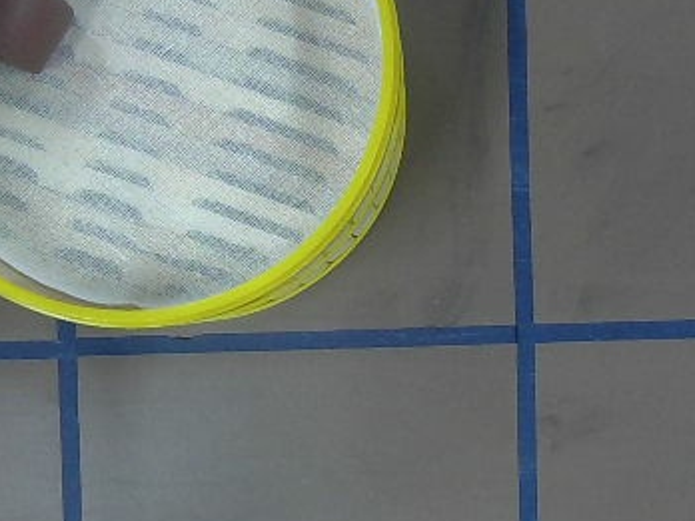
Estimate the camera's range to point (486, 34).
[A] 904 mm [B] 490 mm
B
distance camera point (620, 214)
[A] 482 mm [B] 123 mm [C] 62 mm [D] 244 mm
A
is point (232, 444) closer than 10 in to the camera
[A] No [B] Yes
A
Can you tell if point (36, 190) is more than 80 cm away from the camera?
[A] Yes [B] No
B
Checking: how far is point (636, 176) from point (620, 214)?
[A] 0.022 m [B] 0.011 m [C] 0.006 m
A
